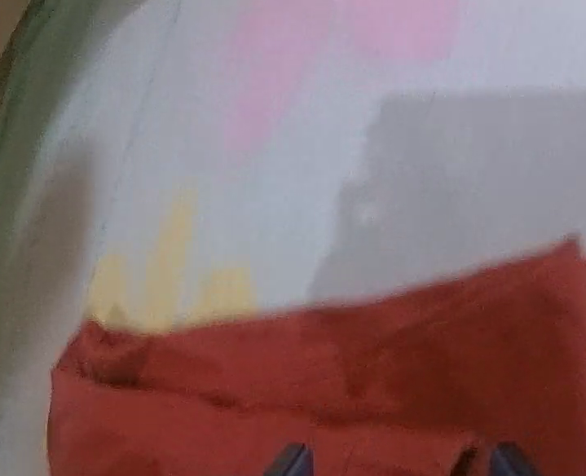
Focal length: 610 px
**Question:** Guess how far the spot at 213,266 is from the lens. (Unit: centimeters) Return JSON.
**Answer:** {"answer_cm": 30.5}

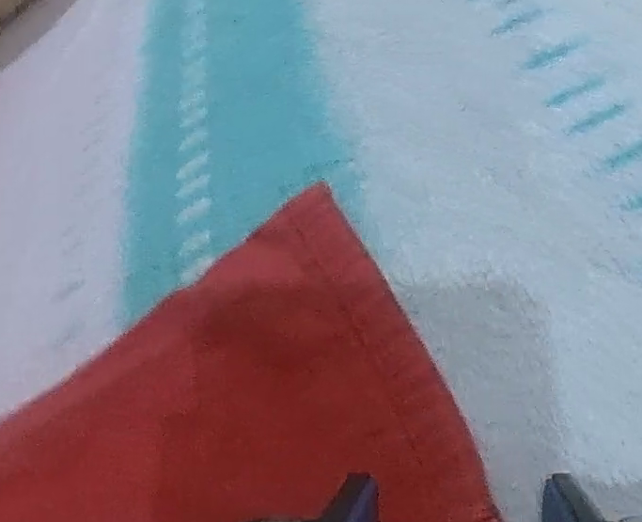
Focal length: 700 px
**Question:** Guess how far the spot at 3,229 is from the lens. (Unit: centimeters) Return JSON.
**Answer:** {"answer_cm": 38.7}

